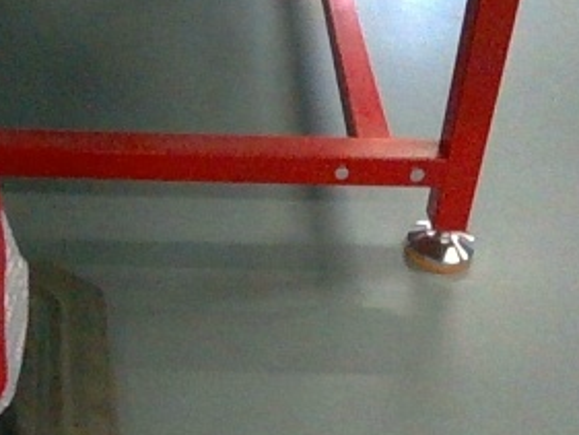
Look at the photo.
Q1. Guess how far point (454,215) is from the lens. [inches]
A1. Estimated at 37.0 inches.

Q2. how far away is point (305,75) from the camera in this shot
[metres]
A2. 1.300 metres, roughly.

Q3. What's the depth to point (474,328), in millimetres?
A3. Looks like 895 millimetres.

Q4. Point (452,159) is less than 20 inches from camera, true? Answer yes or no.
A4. No

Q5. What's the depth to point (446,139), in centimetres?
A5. 88.5 centimetres, roughly.

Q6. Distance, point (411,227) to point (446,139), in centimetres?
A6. I'd say 16.6 centimetres.

